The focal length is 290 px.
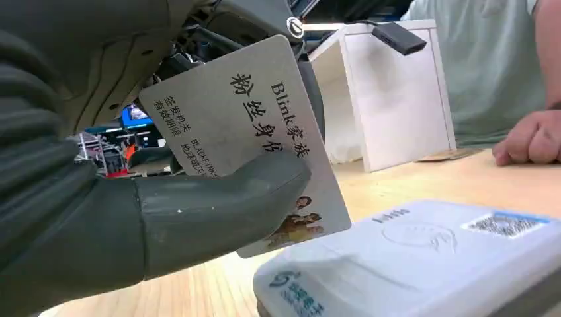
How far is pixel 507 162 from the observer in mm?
349

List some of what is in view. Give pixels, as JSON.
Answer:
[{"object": "reader", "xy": [423, 263]}, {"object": "pale printed card", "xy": [251, 126]}]

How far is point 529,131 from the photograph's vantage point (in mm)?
323

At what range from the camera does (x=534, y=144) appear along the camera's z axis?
1.025 feet
